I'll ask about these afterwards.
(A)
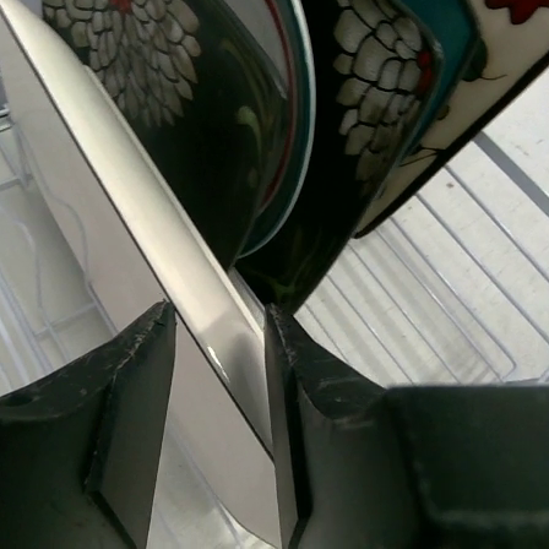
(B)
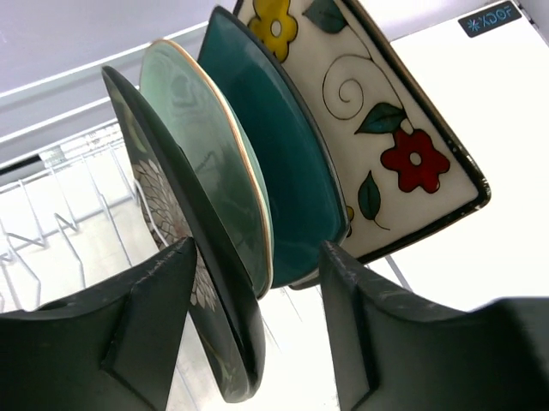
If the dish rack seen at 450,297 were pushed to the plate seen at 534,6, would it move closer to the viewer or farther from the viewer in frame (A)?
Closer

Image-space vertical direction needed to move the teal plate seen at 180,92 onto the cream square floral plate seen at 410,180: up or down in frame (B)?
Down

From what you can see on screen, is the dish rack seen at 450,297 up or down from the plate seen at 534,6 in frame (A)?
Down

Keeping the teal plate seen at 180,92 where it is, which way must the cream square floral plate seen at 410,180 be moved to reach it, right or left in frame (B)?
Left

